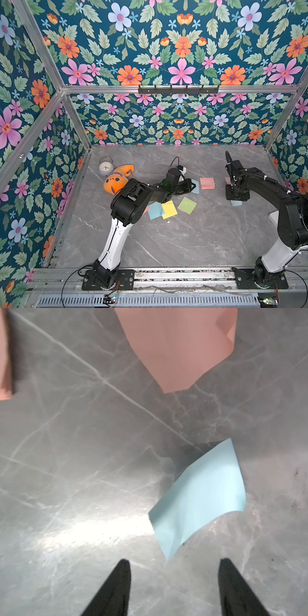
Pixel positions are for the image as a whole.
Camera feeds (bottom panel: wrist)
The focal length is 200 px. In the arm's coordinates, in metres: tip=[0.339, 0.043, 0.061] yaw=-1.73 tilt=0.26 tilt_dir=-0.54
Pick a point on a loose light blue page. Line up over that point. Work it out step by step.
Loose light blue page: pixel (201, 496)
Going straight down, the gripper lands at: (165, 526)
Offset right in the image ≈ 0.027 m
Offset up in the image ≈ 0.014 m
Image right, in the arm's axes = (cos(yaw), sin(yaw)) = (cos(-1.73), sin(-1.73)) = (-0.159, -0.987)
Image up, in the arm's axes = (-sin(yaw), cos(yaw)) = (0.987, -0.159)
Move = offset right × image right + offset up × image up = 0.027 × (-0.159, -0.987) + 0.014 × (0.987, -0.159) = (0.010, -0.029) m
New position = tip + move = (0.339, 0.043) + (0.010, -0.029) = (0.349, 0.014) m
Distance to move = √(0.010² + (-0.029)²) = 0.031 m
Lined up before the move (within 0.02 m)? 0.031 ≥ 0.02, so no
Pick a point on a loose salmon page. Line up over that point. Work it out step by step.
Loose salmon page: pixel (177, 333)
Going straight down, the gripper lands at: (165, 526)
Offset right in the image ≈ 0.007 m
Offset up in the image ≈ 0.112 m
Image right, in the arm's axes = (cos(yaw), sin(yaw)) = (cos(-1.73), sin(-1.73)) = (-0.159, -0.987)
Image up, in the arm's axes = (-sin(yaw), cos(yaw)) = (0.987, -0.159)
Move = offset right × image right + offset up × image up = 0.007 × (-0.159, -0.987) + 0.112 × (0.987, -0.159) = (0.109, -0.025) m
New position = tip + move = (0.339, 0.043) + (0.109, -0.025) = (0.448, 0.018) m
Distance to move = √(0.109² + (-0.025)²) = 0.112 m
Lined up before the move (within 0.02 m)? 0.112 ≥ 0.02, so no
